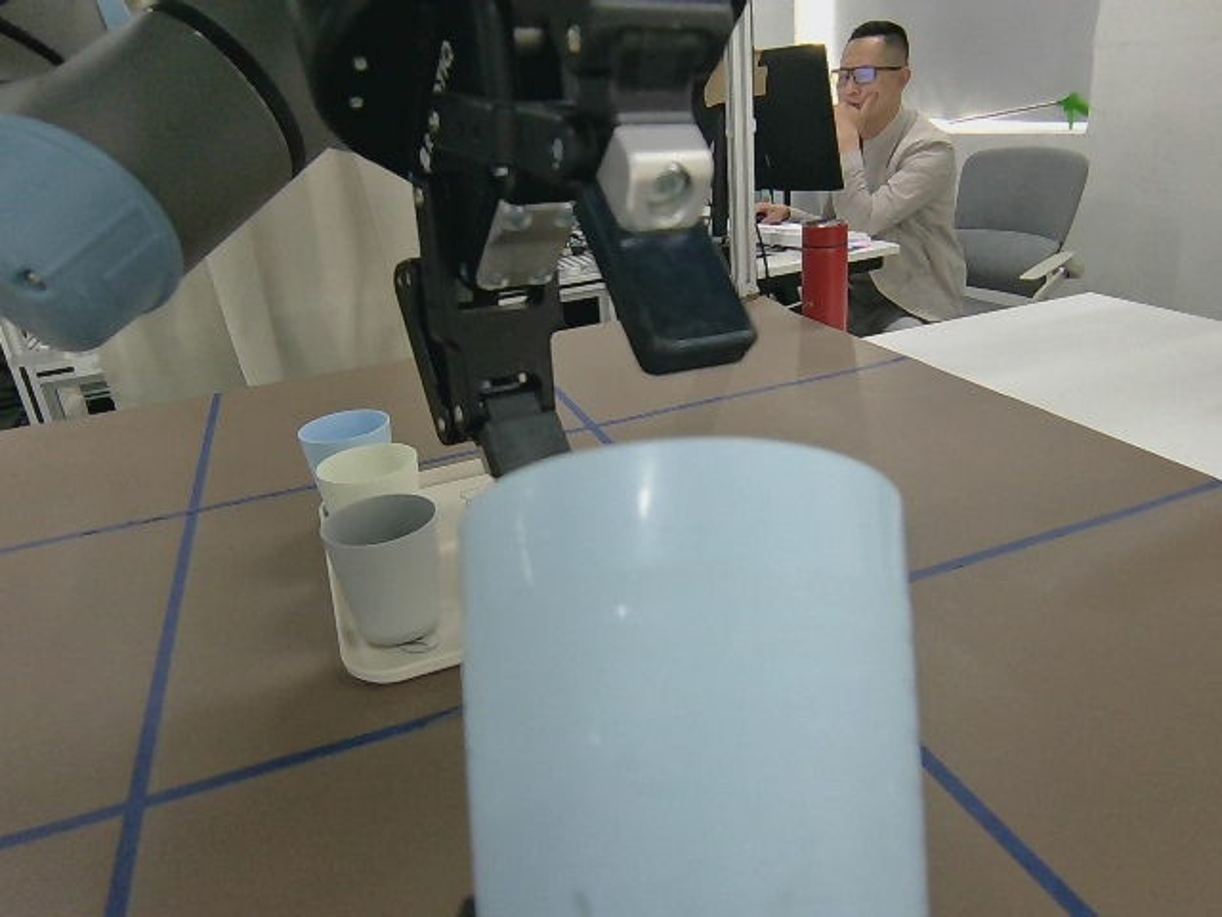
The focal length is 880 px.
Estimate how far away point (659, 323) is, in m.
0.199
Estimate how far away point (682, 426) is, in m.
0.915
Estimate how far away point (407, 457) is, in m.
0.694
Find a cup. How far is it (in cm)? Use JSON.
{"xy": [690, 673], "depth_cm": 10.4}
